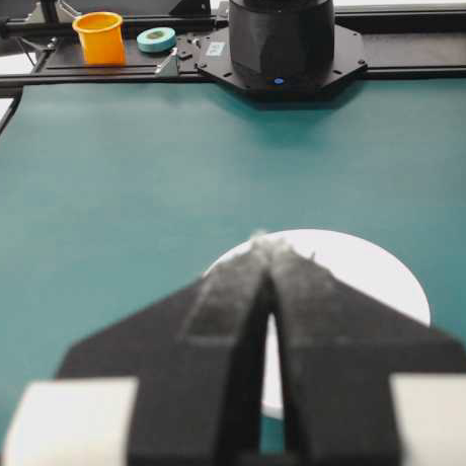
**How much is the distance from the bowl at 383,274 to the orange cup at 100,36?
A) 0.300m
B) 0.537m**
B) 0.537m

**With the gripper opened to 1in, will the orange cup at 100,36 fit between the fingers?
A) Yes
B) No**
B) No

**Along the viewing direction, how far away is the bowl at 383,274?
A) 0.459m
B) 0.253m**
A) 0.459m

